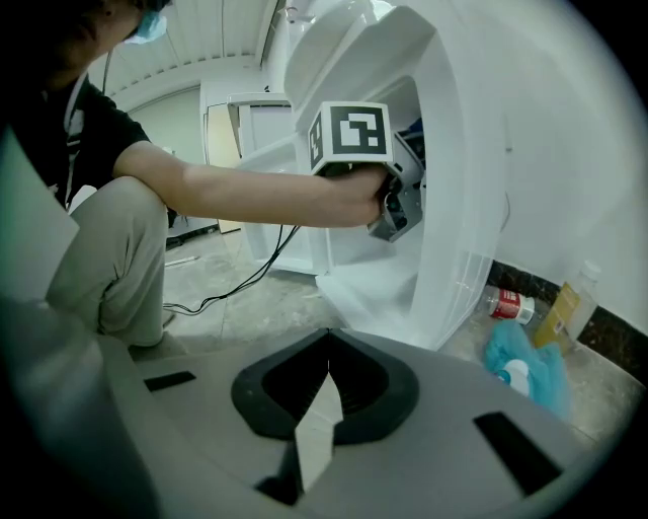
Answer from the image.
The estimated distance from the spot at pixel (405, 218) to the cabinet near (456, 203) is 7 cm.
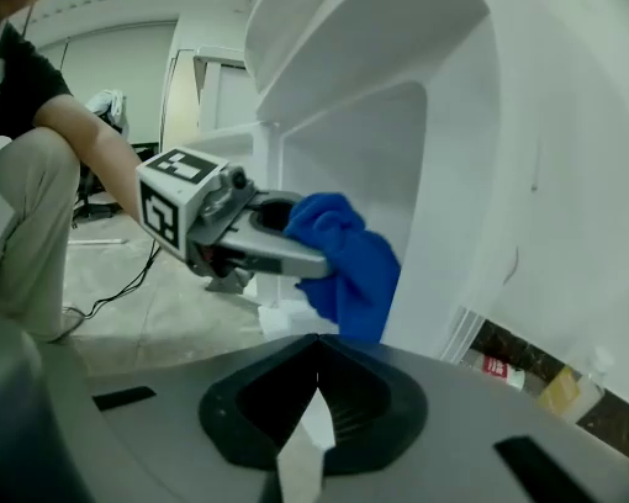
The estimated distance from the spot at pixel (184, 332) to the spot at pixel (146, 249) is 64 cm.
